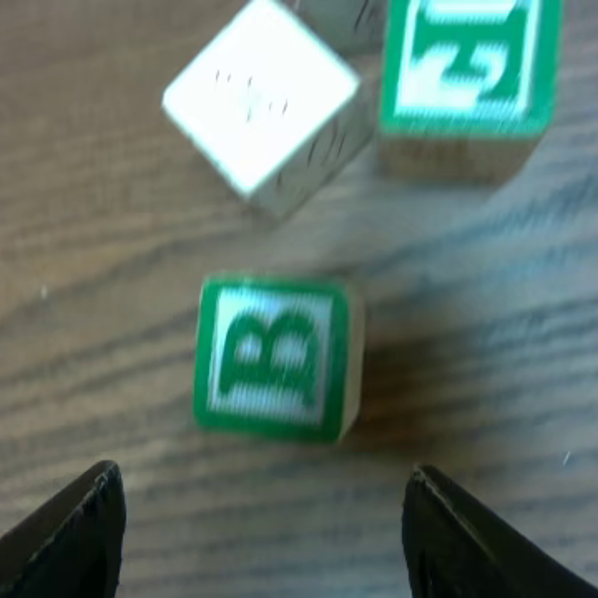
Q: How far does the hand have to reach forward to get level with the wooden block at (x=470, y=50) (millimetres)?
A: ~35 millimetres
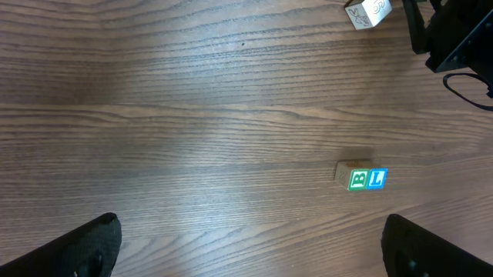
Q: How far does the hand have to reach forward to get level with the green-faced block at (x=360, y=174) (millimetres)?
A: ~202 millimetres
